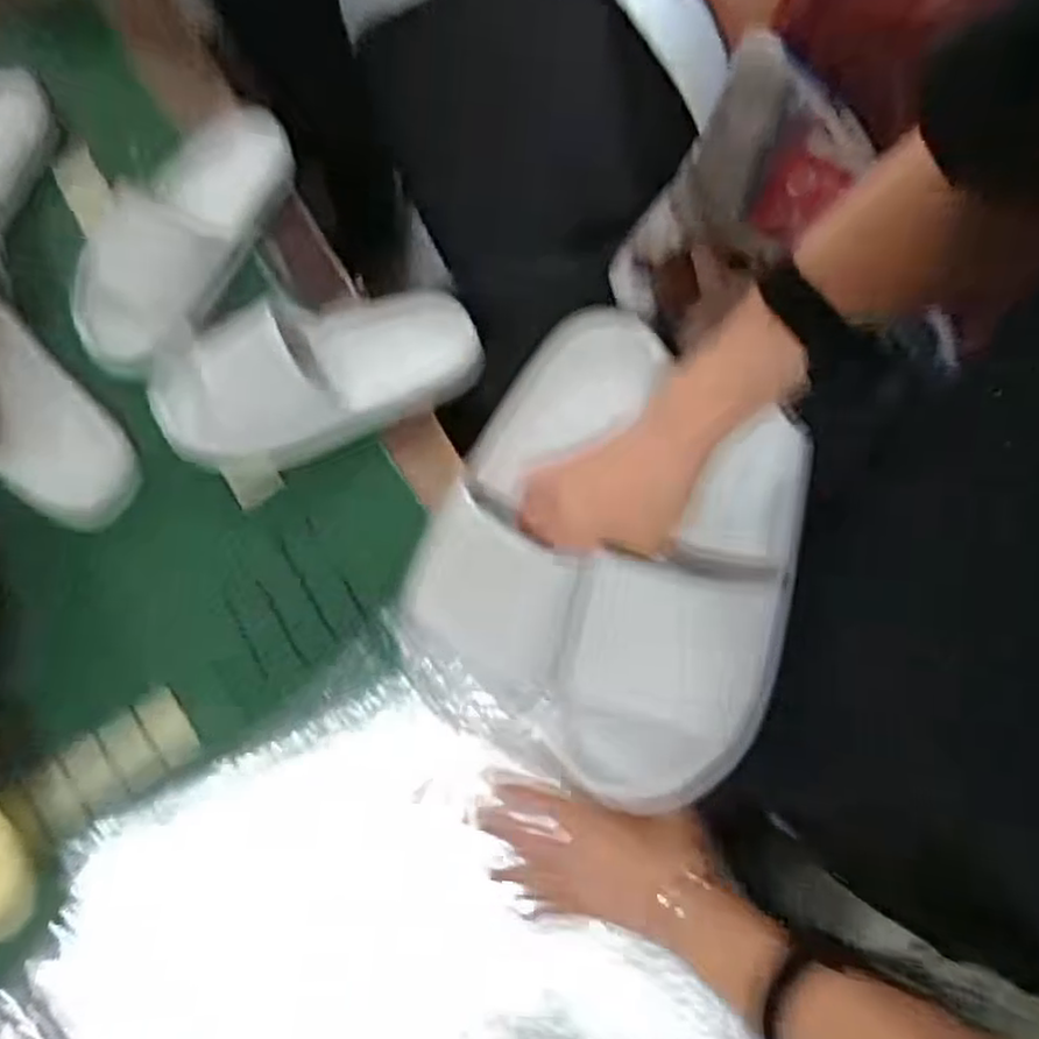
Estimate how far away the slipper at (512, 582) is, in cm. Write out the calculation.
Opposite edges: (591, 309), (463, 688)
Physical size across the view ≈ 24.6 cm
Apparent size = √((591 - 463)² + (688 - 309)²) = 400 px
Focal length ≈ 780 px
Distance from the camera = focal length × physical size / apparent size = 780 × 24.6 / 400 = 48.0 cm
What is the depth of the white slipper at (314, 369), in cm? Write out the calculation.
Opposite edges: (161, 433), (461, 306)
Physical size across the view ≈ 26.6 cm
Apparent size = √((461 - 161)² + (433 - 306)²) = 326 px
Distance from the camera = focal length × physical size / apparent size = 780 × 26.6 / 326 = 63.6 cm
